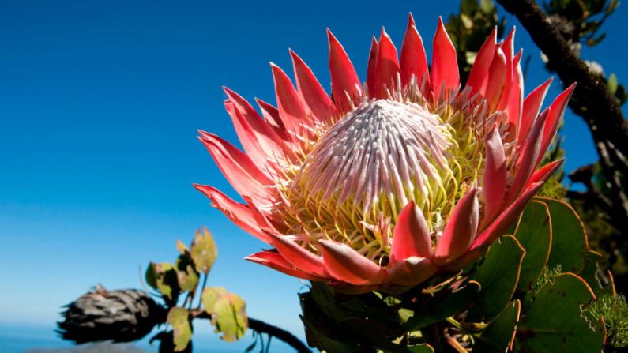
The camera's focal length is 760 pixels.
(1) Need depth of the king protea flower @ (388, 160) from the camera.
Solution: ~40.8 cm
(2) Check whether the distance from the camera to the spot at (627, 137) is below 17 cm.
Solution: No
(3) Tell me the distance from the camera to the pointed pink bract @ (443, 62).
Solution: ~43.1 cm
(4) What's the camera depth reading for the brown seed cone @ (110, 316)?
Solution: ~64.6 cm
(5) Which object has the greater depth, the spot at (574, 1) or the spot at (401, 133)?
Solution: The spot at (574, 1)
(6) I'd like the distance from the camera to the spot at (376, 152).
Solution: ~41.5 cm
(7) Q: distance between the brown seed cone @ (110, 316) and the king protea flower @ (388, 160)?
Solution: ~34.2 cm
